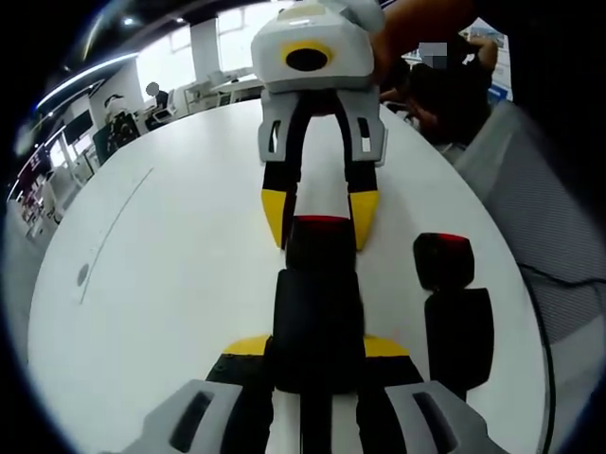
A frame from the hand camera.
Estimate the distance that separates the spot at pixel [401, 336] and the spot at pixel [186, 157]. Answer in centimetres. A rough figure will do.
Straight line: 40 cm.

Estimate the distance that separates the spot at pixel [410, 178] and the spot at pixel [196, 240]. Answer in centimetres. A rough figure will do.
Straight line: 27 cm.

Estimate the distance that separates the spot at pixel [273, 202] and the spot at pixel [401, 269]. Answer in centimetres. A rough figure will do.
Straight line: 12 cm.

Check which of the spot at pixel [401, 336] and the spot at pixel [196, 240] is farther from the camera.
The spot at pixel [196, 240] is the farther one.

Nearer to camera: the spot at pixel [273, 202], or the spot at pixel [410, 178]?
It's the spot at pixel [273, 202].

Distance of the spot at pixel [374, 182] from the lens (centimetres)? A rough figure will do.
It's about 14 cm away.

For my depth test, please say which of the spot at pixel [401, 269] and the spot at pixel [186, 157] is the farther object.
My answer is the spot at pixel [186, 157].

